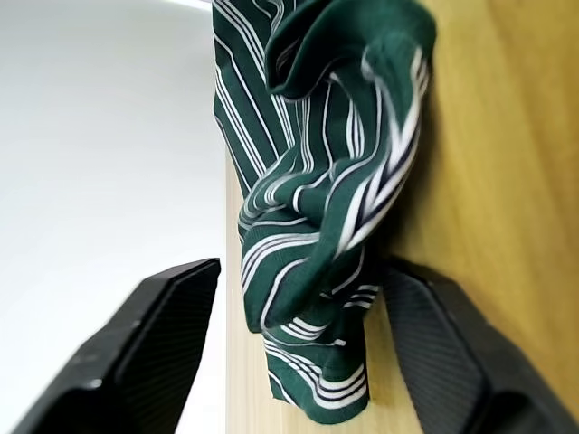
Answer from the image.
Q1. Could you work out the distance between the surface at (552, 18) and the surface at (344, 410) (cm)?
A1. 14 cm.

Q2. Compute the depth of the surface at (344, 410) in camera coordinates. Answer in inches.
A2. 4 in.

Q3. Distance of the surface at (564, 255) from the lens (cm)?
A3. 6 cm.

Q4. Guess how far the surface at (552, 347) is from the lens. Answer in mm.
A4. 65 mm.

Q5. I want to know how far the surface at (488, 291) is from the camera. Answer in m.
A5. 0.07 m.

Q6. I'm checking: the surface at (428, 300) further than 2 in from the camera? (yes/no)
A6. Yes.

